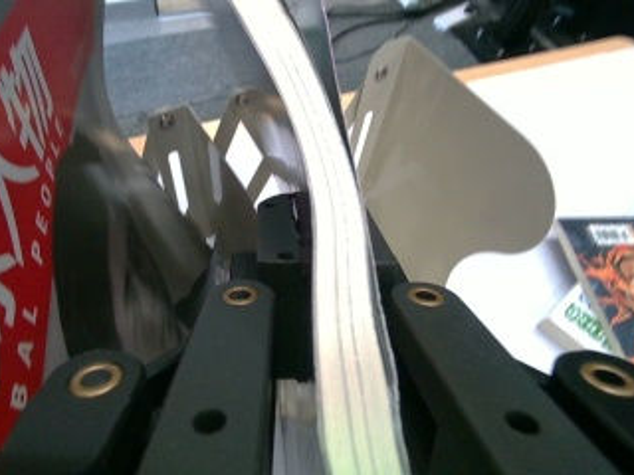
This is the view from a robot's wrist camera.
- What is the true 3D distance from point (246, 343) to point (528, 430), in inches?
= 1.5
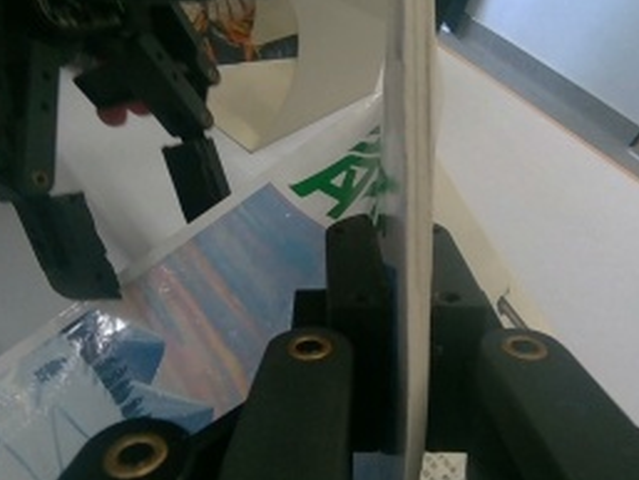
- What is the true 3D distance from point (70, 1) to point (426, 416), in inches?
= 6.7
